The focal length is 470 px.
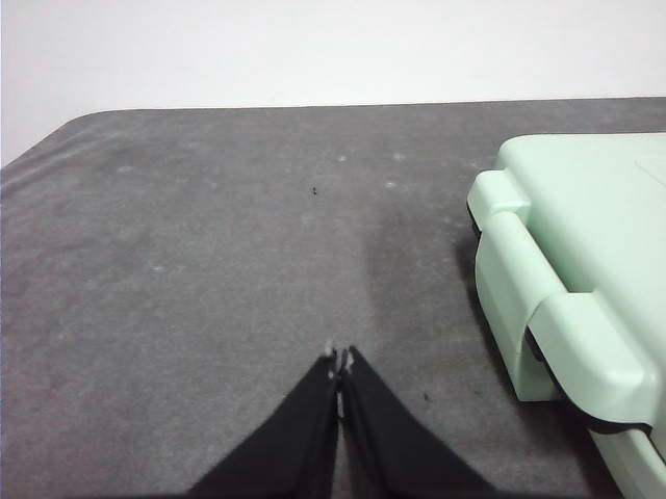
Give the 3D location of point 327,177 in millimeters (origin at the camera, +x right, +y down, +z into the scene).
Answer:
(-14, -75, 485)

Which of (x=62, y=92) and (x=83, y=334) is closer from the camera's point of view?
(x=83, y=334)

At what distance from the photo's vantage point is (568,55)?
2.160ft

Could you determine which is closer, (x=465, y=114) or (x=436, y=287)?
(x=436, y=287)

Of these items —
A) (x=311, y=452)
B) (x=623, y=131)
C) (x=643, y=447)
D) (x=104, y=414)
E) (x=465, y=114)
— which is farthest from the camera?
(x=465, y=114)

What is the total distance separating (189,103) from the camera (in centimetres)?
68.2

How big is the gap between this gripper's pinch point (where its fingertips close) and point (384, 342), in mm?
170

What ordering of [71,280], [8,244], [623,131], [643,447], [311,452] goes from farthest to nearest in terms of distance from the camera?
1. [623,131]
2. [8,244]
3. [71,280]
4. [643,447]
5. [311,452]

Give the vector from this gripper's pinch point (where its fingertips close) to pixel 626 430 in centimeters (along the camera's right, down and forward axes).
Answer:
(10.4, 3.7, 5.1)

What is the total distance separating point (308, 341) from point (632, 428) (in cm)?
17.4

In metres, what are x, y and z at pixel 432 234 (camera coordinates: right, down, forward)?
(0.076, -0.013, 0.390)

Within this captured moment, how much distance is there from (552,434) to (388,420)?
188mm

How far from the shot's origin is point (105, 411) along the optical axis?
0.824 feet

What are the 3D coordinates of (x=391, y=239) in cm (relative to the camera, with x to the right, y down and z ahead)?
(4.1, -0.9, 38.4)

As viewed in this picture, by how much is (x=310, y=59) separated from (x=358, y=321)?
1.537 feet

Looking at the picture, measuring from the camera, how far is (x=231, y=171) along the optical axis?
1.651 feet

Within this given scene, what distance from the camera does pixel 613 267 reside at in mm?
203

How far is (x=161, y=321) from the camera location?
0.308 metres

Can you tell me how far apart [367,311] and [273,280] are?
2.99 inches

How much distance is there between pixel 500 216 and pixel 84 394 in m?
0.251

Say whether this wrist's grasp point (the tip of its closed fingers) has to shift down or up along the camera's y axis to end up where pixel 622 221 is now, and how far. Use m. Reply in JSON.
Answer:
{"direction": "up", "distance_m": 0.043}

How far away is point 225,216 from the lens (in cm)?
42.1

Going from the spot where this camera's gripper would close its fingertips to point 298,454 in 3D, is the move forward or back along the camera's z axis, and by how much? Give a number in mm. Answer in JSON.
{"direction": "back", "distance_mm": 49}

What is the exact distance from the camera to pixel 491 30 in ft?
2.097

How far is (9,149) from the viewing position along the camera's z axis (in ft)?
2.330

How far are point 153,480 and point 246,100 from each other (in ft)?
1.854
